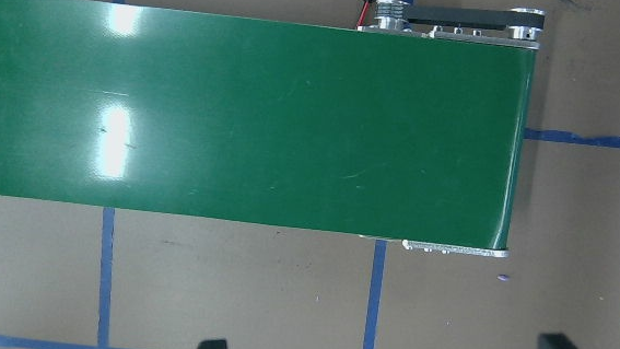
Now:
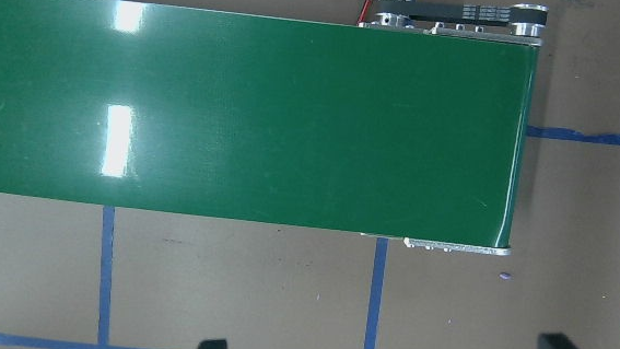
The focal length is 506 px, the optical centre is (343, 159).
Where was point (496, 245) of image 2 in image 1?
[494, 247]
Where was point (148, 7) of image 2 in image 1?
[144, 10]
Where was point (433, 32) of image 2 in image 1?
[431, 35]
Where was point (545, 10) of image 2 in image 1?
[542, 14]
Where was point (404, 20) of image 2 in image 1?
[402, 23]
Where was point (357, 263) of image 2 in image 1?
[355, 264]
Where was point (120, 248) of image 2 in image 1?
[120, 250]
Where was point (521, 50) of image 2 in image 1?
[518, 54]
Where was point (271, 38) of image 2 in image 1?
[271, 42]
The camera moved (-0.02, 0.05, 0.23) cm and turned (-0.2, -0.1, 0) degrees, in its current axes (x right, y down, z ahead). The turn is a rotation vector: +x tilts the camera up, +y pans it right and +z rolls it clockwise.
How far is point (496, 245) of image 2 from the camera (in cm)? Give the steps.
Same point in image 1: (494, 247)
Lens distortion: small
With the camera's turn undone = (494, 247) rotated by (0.2, 0.1, 0) degrees = (495, 245)
Shift in x = 495 - 496 = -1 px, too small to triangulate
Estimated depth: about 37.8 cm
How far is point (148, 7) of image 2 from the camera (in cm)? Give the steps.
Same point in image 1: (144, 10)
Lens distortion: small
With the camera's turn undone = (144, 10) rotated by (0.2, 0.1, 0) degrees = (145, 8)
Shift in x = 145 - 148 = -3 px, too small to triangulate
Estimated depth: about 35.8 cm
